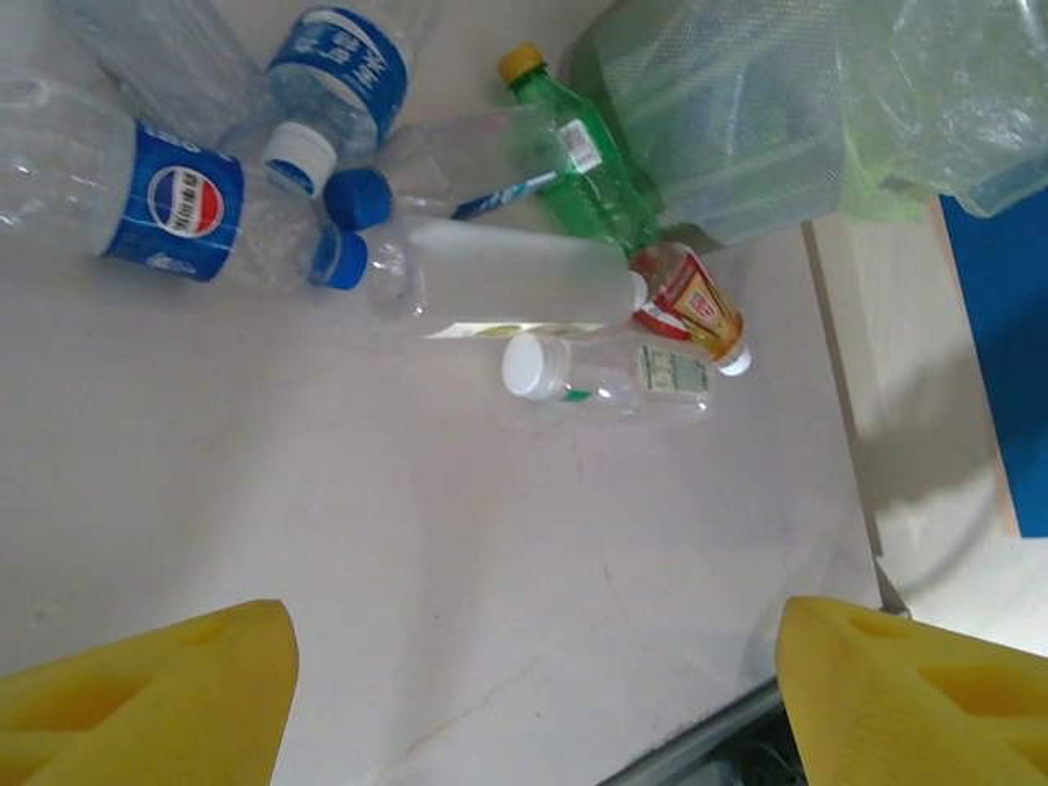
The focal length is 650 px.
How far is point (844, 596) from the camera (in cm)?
64.9
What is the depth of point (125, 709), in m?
0.063
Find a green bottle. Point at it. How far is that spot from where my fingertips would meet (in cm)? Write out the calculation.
Where the fingertips would meet: pixel (535, 631), depth ≈ 9.4 cm
Green bottle: pixel (595, 200), depth ≈ 43.7 cm
Ahead = object depth − fingertip depth = 43.7 − 9.4 = 34.3 cm
Right of the fingertips ≈ 4.6 cm
Down from the fingertips ≈ -16.5 cm
Distance = √(ahead² + right² + down²) = √(34.3² + 4.6² + (-16.5)²) = 38.3 cm
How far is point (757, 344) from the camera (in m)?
0.635
